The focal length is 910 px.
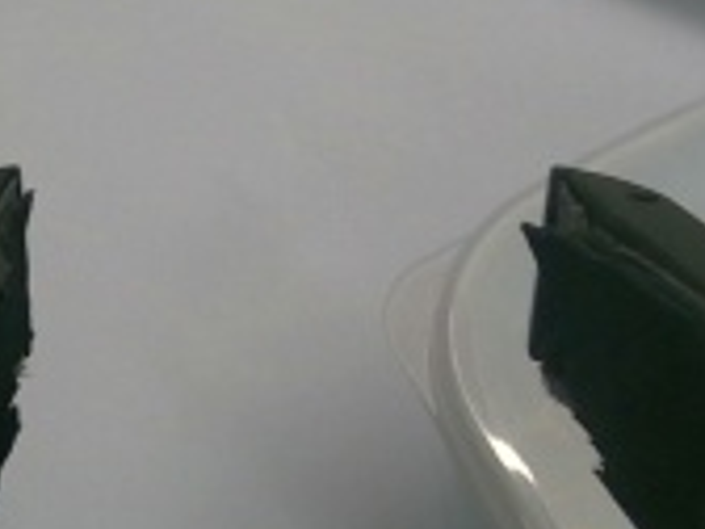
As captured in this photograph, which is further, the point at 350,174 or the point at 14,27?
the point at 14,27

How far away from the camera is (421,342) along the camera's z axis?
0.195m

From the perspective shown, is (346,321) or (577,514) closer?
(577,514)

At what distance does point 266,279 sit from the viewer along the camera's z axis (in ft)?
0.670

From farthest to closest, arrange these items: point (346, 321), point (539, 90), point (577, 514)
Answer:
1. point (539, 90)
2. point (346, 321)
3. point (577, 514)

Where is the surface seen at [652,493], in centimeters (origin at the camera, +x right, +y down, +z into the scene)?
(2.5, 1.9, 8.5)

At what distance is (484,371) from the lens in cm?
19.1

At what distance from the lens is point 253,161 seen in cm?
22.1

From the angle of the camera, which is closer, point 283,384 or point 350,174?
point 283,384

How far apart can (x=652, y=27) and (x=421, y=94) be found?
59mm

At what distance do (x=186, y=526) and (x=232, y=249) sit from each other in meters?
0.063

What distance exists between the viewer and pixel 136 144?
0.742 ft

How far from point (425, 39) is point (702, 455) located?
0.176 m

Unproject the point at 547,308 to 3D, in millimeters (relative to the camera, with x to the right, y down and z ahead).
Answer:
(20, 4, 101)

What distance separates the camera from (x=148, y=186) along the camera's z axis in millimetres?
219

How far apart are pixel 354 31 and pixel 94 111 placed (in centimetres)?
7.3

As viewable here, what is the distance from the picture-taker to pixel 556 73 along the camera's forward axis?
9.04 inches

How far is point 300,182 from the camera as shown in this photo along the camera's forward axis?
21.8cm

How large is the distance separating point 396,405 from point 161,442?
0.158 feet

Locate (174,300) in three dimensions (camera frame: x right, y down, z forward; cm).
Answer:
(-4.0, 0.8, 20.3)

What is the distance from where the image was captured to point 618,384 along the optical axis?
9.0 centimetres

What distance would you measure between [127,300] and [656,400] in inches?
5.61

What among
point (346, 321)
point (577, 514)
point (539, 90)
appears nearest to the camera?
point (577, 514)
